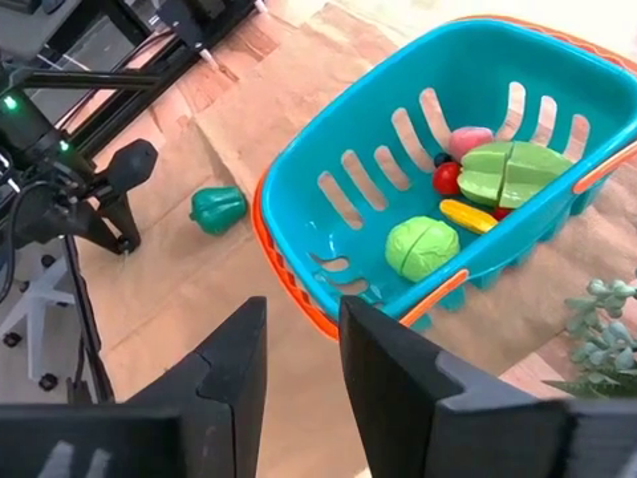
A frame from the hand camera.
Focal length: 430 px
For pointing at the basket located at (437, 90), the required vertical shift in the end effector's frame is up.
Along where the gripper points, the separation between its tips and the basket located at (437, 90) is 11 inches.
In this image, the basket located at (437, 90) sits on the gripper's right.
